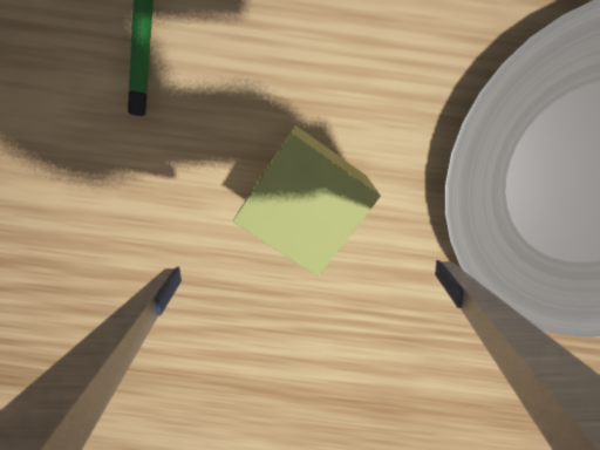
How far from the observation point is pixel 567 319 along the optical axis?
227 millimetres

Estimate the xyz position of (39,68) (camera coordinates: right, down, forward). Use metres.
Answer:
(-0.135, -0.081, 0.211)

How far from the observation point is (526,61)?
18.7cm

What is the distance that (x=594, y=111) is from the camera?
20.7cm

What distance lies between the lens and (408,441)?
0.914 feet

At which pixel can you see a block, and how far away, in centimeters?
(307,202), 18.0 centimeters

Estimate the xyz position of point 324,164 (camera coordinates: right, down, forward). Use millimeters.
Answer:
(10, -26, 175)

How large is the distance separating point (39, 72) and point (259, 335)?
0.19m

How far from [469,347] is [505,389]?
4.1cm

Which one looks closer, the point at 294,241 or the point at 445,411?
the point at 294,241

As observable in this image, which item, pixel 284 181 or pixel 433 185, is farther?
pixel 433 185

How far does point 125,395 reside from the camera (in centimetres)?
27.3

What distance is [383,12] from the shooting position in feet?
0.66

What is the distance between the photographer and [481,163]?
0.681 ft

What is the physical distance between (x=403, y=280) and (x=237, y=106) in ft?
0.45

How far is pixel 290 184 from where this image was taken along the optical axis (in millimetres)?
178

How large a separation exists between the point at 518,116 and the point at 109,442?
0.33m

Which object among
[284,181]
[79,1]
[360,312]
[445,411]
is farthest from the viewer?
[445,411]
